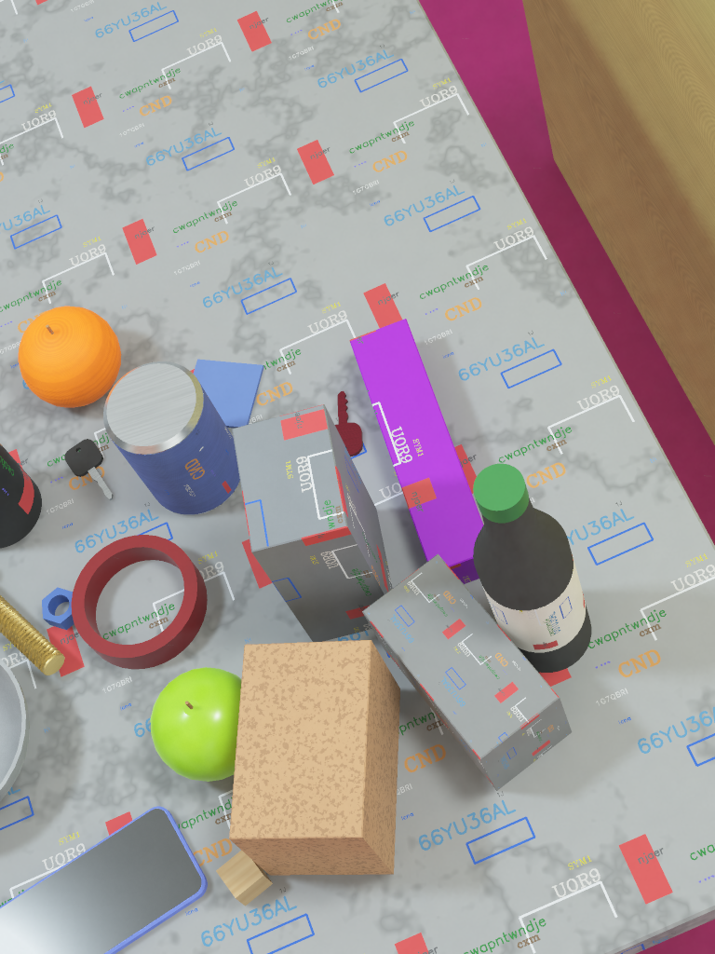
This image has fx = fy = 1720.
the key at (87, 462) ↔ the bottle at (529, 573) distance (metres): 0.43
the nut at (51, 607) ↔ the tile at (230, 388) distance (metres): 0.22
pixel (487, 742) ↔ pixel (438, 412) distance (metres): 0.26
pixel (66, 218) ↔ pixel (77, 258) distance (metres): 0.04
